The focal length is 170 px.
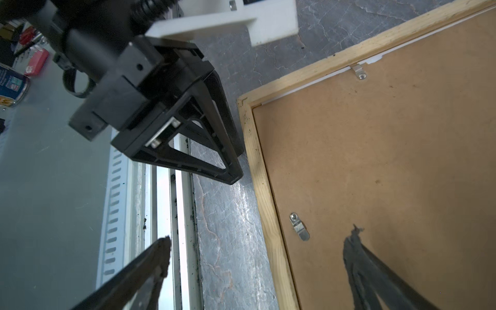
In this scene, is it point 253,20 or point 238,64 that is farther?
point 238,64

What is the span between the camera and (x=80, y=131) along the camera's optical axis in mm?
98

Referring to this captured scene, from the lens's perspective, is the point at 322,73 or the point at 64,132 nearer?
the point at 322,73

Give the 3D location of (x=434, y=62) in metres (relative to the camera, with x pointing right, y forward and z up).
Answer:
(0.159, 0.154, 0.071)

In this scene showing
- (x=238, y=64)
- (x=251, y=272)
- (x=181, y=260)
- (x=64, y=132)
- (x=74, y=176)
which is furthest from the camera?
(x=64, y=132)

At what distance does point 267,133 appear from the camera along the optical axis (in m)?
0.190

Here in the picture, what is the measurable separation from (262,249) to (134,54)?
0.171 meters

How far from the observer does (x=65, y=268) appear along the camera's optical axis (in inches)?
9.28

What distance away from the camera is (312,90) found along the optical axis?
18.8 centimetres

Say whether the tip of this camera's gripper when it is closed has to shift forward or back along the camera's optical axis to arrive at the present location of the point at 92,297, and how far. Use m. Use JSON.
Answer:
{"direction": "back", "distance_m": 0.038}

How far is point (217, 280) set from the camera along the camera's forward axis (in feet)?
0.571

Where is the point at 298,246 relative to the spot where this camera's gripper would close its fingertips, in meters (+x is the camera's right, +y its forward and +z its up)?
(0.038, 0.055, -0.027)

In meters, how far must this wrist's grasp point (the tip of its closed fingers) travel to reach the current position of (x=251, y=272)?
0.093

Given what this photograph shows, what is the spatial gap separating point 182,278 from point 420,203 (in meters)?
0.225

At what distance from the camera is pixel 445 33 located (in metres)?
0.159

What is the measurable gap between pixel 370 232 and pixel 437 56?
15.7 cm

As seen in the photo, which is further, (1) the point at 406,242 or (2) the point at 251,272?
(2) the point at 251,272

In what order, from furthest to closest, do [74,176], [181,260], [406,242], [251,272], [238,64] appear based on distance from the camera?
1. [74,176]
2. [238,64]
3. [181,260]
4. [251,272]
5. [406,242]

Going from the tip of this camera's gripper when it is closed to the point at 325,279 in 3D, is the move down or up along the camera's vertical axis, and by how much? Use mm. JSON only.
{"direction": "down", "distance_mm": 45}

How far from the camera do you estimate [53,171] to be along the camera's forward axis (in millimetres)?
310

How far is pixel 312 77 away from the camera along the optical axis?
0.185 m

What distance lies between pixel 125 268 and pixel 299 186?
133mm

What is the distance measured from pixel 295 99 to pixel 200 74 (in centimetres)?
11.1

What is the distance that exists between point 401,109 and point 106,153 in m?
0.387

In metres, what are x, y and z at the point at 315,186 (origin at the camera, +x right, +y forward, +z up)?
(0.055, 0.158, -0.032)

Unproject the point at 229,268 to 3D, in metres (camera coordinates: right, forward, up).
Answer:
(-0.025, 0.174, -0.111)

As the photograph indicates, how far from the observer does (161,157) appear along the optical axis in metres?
0.124
